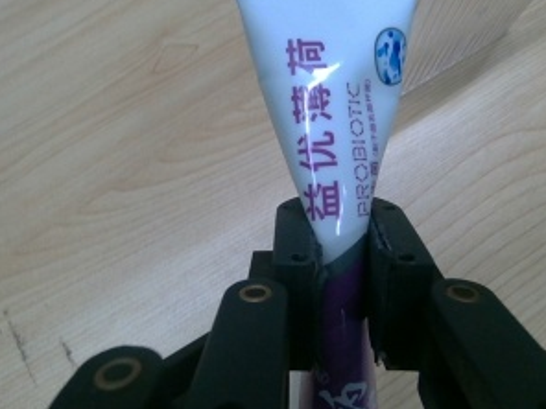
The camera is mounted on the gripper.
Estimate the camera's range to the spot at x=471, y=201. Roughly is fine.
About 21 centimetres

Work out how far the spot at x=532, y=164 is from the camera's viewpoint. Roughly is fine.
About 21 centimetres

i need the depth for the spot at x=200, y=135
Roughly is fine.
About 23 centimetres

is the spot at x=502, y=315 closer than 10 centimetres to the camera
Yes

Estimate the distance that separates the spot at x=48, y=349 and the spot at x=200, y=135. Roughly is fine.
About 14 centimetres

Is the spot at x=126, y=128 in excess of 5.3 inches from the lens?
Yes

